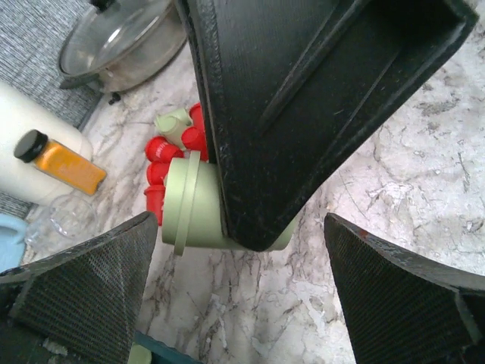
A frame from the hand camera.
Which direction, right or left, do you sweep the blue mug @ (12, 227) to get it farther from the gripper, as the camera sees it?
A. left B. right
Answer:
A
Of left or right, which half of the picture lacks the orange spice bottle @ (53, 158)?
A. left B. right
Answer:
B
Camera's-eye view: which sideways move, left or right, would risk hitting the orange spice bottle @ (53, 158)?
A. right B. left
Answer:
B
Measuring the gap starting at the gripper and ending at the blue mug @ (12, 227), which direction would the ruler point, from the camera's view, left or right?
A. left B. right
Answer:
A
